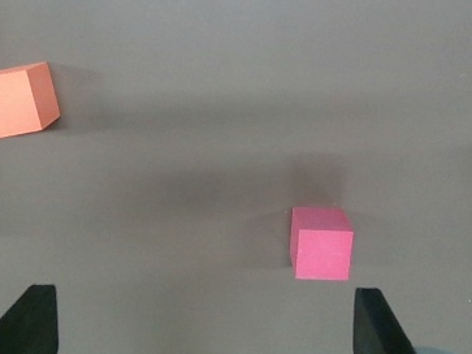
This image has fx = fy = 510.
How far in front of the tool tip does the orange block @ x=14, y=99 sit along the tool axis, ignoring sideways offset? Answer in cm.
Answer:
around 33.4cm
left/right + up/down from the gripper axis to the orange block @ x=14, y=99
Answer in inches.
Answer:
left by 8.3in, up by 1.7in
